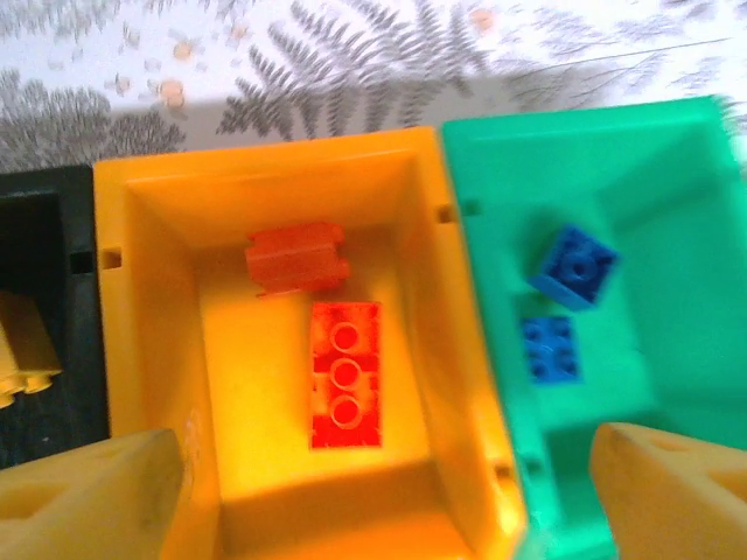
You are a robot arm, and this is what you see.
Does the yellow-orange bin at pixel (208, 364) need to move down or up in the image so that it reaches the green container at pixel (644, 175)?
Up
Is the robot hand farther left than the blue lego at pixel (574, 271)? Answer yes or no.
Yes
quick one: does the green container at pixel (644, 175) move right or left to get to the yellow-orange bin at pixel (208, 364)?
Left
With the green container at pixel (644, 175) as the fixed target, is the blue lego at pixel (574, 271) moved down or up in the image?
Up
Quick one: is the gripper right or left of the red-orange lego at pixel (346, 335) in the frame?
Right
As seen in the frame, should the red-orange lego at pixel (346, 335) be carried up or down to reach the green container at pixel (644, 175)?
Up
Would the fingertips end up short of the blue lego at pixel (574, 271) if the gripper moved forward exactly 70 mm? Answer yes or no.
Yes
Would the fingertips overshoot the level of the green container at pixel (644, 175) were the gripper moved 300 mm forward along its axis? Answer yes or no.
Yes
